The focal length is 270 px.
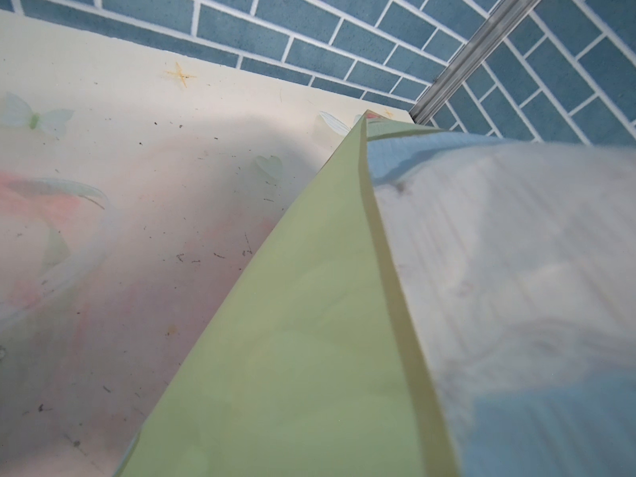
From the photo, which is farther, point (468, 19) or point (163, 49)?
point (468, 19)

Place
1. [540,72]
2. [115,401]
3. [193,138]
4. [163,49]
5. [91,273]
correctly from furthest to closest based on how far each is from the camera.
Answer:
[540,72] > [163,49] > [193,138] > [91,273] > [115,401]

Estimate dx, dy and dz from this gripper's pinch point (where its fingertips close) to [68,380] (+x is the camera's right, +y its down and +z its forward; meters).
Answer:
(-0.145, 0.020, 0.058)

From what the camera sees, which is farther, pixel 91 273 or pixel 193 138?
pixel 193 138

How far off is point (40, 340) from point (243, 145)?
0.768ft

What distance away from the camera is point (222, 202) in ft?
0.850

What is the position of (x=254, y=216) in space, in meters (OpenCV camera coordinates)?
(-0.064, -0.020, 0.270)

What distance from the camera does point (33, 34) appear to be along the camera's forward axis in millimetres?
243

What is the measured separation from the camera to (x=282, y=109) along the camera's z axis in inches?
14.56

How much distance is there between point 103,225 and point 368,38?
0.429m

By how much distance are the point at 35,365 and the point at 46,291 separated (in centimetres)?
4.2

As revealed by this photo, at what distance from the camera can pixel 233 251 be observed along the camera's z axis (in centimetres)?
24.0

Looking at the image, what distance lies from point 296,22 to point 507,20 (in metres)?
0.387

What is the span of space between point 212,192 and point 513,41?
581mm

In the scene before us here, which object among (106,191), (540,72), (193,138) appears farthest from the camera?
(540,72)

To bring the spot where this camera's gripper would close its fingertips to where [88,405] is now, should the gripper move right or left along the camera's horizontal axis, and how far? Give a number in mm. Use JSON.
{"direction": "left", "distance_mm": 132}

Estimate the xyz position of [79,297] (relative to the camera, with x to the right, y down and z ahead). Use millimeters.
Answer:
(-158, 36, 170)

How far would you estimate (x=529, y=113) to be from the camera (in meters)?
0.496

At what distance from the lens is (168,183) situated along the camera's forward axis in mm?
240

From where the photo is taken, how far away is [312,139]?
37.8 centimetres

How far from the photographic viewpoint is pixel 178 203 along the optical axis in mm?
236

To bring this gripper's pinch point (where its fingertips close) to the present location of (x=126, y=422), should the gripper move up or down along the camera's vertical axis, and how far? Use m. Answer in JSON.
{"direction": "down", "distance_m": 0.046}

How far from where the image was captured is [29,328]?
0.150 metres

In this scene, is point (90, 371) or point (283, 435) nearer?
point (283, 435)

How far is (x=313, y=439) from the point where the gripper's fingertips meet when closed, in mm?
32

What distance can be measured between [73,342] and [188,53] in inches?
12.65

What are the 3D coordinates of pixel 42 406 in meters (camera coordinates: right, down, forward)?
(-0.154, 0.087, 0.137)
